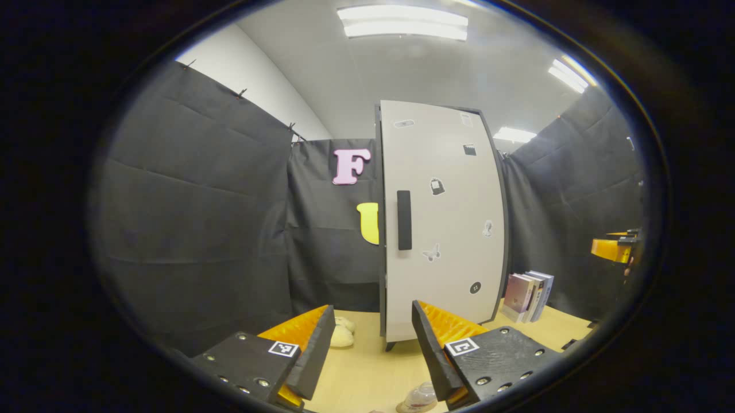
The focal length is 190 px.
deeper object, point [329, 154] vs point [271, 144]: point [329, 154]
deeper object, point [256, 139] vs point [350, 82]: point [350, 82]
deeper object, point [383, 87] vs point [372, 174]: point [383, 87]
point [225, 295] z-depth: 0.63 metres
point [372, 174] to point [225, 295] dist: 1.32 metres
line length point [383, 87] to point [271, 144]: 1.76 metres
